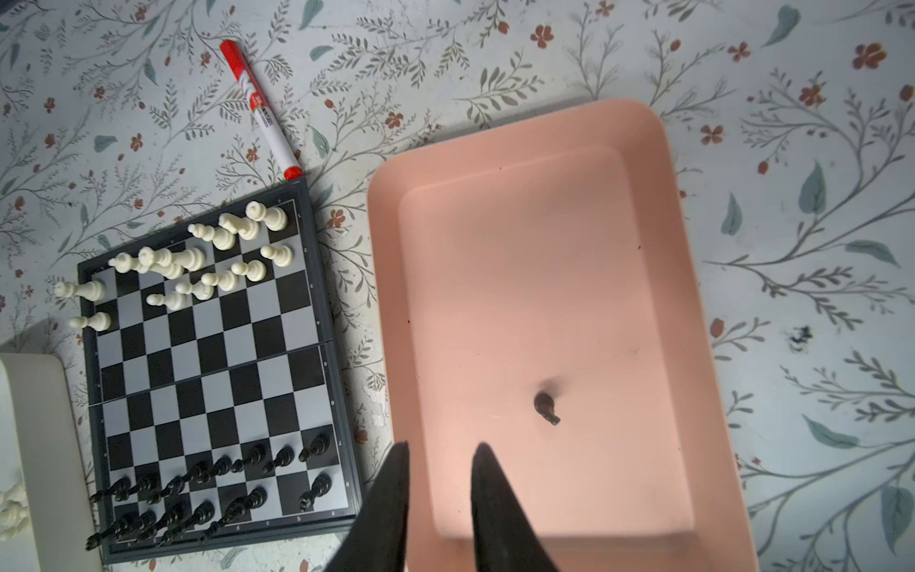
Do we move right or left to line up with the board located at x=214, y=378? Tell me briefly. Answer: Left, I think.
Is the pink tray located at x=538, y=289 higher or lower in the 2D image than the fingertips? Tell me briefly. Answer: The pink tray located at x=538, y=289 is higher in the 2D image.
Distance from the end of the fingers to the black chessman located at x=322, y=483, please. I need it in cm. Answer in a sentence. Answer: The fingertips are 17.9 cm from the black chessman located at x=322, y=483.
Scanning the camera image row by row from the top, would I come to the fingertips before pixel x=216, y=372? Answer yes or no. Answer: No.
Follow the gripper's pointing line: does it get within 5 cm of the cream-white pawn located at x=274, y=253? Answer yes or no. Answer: no
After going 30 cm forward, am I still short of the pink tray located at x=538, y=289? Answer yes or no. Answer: no
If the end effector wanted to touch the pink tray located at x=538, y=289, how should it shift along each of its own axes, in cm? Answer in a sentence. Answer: Measured from the fingertips in the end effector's frame, the pink tray located at x=538, y=289 lies 7.1 cm to the right, 2.1 cm down and 13.7 cm forward.
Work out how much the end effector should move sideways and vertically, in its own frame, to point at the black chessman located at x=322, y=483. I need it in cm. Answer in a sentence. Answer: To center the black chessman located at x=322, y=483 on the tool axis, the gripper moves 8.2 cm to the left and 13.7 cm down.
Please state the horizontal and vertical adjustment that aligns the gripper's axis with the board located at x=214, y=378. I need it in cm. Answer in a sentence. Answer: The in-plane displacement from the gripper axis to the board located at x=214, y=378 amounts to 18.1 cm to the left and 9.7 cm down.
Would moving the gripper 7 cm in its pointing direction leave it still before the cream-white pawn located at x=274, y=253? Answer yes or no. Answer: yes
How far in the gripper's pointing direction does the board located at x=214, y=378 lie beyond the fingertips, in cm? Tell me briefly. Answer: 13.8 cm ahead.
